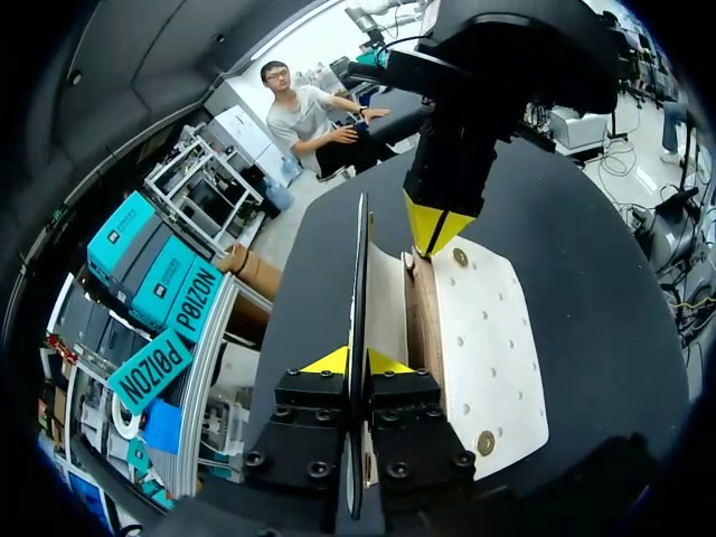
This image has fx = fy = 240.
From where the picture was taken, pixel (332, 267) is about 479 mm away.
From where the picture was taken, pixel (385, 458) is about 49 mm away.
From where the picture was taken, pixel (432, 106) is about 96 mm away.
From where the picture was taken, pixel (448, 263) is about 177 mm away.
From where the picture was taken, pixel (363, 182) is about 634 mm away.
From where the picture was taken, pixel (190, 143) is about 2679 mm away.
